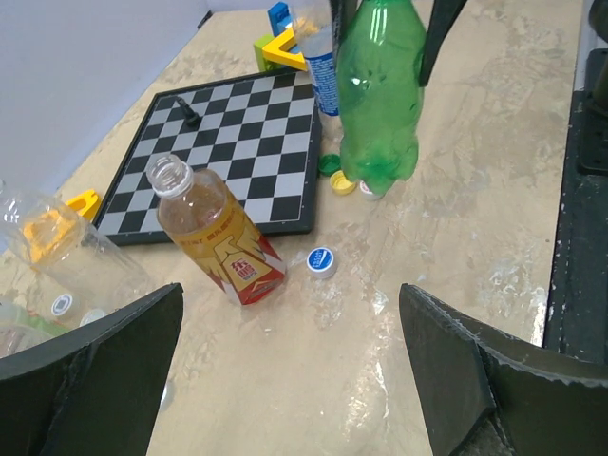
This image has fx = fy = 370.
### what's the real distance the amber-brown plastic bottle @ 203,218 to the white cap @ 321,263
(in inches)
It comes to 5.7 in.

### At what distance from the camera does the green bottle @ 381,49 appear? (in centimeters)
Depth: 21.1 cm.

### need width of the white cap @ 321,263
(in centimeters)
I'd put it at 2.9 cm.

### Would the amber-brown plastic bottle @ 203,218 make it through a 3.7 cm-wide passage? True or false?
False

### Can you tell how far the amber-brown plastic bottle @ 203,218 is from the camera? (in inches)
About 11.2 in from the camera.

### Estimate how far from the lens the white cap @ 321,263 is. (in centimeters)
About 38.4 cm from the camera.

